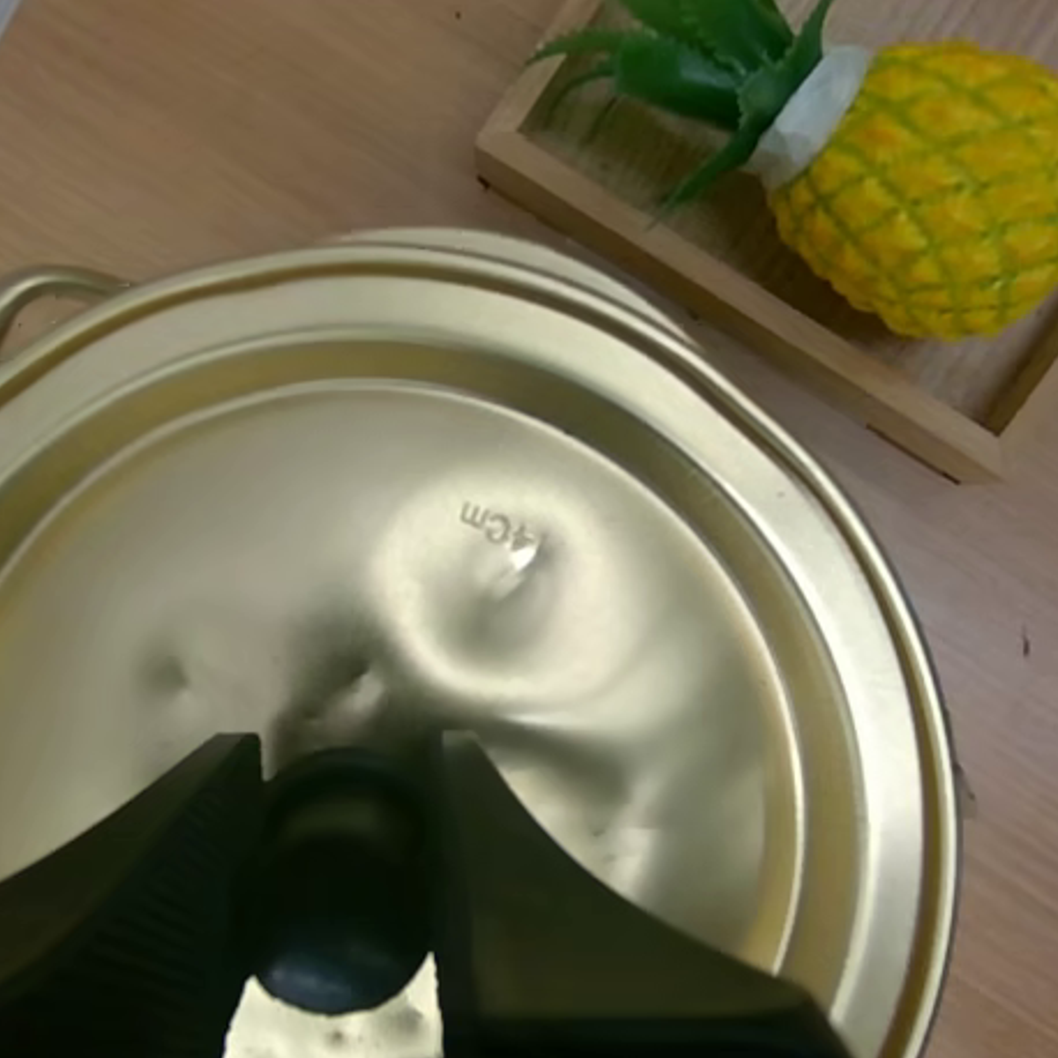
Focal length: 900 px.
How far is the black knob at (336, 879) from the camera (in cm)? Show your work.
True size ≈ 3.4 cm
Opposite edges: (328, 1015), (344, 750)
Size in the image = sqrt((344 - 328)^2 + (1015 - 750)^2) = 265 px
Distance from the camera = focal length * true size / size in the image = 900 * 3.4 / 265 = 11.5 cm
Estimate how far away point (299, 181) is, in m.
0.26
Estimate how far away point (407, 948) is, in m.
0.11
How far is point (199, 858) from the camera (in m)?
0.10
